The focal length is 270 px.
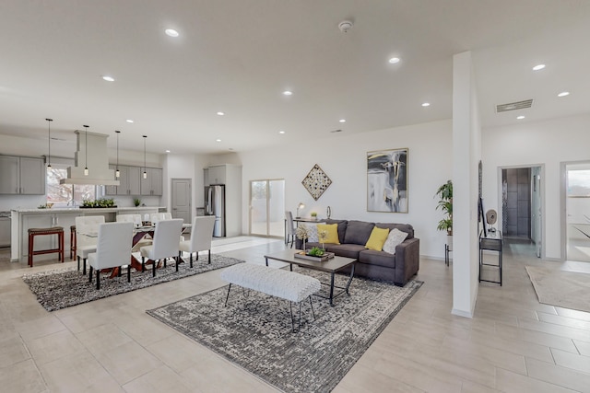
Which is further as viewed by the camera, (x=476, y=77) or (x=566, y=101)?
(x=566, y=101)

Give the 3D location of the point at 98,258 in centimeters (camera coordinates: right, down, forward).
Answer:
(-280, 88, 381)

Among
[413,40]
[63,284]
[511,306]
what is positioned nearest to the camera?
[413,40]

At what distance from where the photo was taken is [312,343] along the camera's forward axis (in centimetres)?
248

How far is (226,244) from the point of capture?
7.82m

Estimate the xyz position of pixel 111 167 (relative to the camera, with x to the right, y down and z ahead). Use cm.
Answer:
(-582, -90, 848)

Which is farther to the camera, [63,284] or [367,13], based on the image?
[63,284]

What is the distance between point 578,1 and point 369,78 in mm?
1950

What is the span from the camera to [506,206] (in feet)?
28.9

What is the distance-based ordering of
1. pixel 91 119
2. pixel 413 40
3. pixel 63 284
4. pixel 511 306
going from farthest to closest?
pixel 91 119, pixel 63 284, pixel 511 306, pixel 413 40

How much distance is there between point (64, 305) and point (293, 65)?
4.09 m

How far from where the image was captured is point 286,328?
278 cm

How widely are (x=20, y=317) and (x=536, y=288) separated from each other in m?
6.66

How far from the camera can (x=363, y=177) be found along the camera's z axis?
673cm

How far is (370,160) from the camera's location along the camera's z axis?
6.60 m

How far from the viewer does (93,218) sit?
5336mm

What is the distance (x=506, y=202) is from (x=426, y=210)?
4.96 metres

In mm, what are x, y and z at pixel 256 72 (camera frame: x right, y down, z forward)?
(-491, -1597, 3438)

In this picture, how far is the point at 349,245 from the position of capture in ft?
16.7

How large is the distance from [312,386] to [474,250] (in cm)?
282

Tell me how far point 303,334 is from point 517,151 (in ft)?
20.3

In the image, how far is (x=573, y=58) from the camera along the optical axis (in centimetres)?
311
